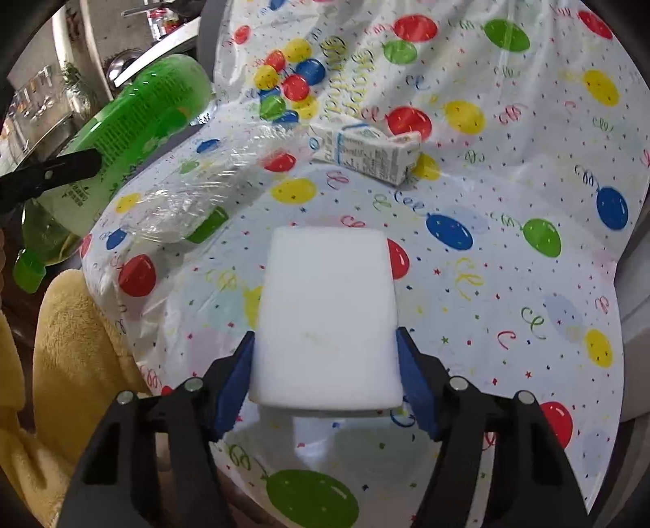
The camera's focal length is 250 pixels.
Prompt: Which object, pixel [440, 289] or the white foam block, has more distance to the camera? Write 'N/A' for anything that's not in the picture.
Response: pixel [440, 289]

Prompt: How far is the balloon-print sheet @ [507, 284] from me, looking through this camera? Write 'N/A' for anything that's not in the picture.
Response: 157 mm

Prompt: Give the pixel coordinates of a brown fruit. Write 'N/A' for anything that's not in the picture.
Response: N/A

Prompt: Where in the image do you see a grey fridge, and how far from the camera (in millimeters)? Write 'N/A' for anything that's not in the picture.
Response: N/A

